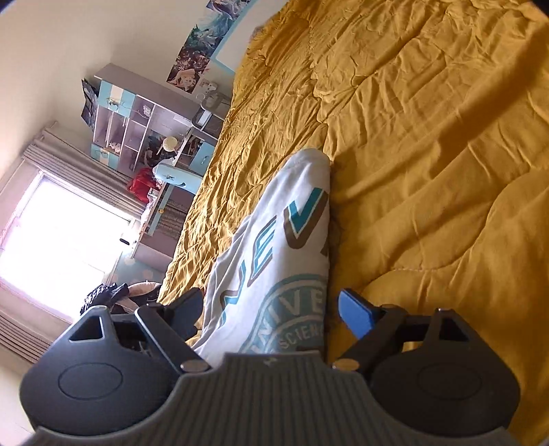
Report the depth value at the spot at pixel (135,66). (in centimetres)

roughly 177.6 centimetres

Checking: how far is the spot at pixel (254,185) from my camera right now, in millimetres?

roughly 567 millimetres

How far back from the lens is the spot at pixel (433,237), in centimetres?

roughly 13.7 centimetres

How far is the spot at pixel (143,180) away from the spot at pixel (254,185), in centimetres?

roughly 241.4 centimetres

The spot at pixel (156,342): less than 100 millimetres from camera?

yes

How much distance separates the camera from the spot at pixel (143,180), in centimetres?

roughly 252.1 centimetres

